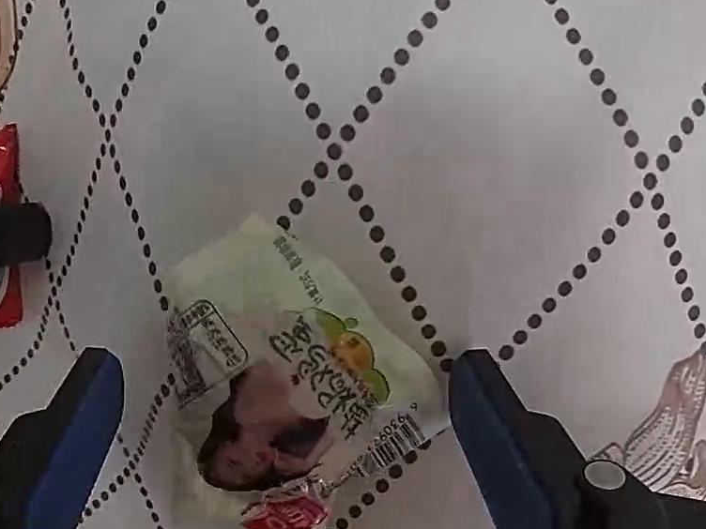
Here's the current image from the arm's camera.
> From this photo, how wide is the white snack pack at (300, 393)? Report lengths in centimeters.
6.7
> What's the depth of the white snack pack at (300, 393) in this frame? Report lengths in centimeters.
12.7
